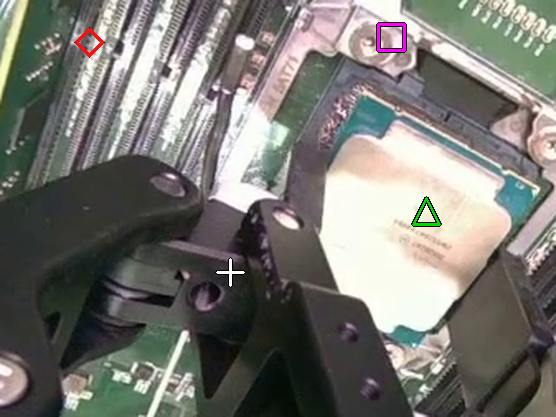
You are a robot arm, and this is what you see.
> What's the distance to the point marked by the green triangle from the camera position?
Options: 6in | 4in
6in
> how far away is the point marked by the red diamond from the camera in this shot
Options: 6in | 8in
6in
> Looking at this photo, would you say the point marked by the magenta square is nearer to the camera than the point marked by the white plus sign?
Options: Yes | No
No
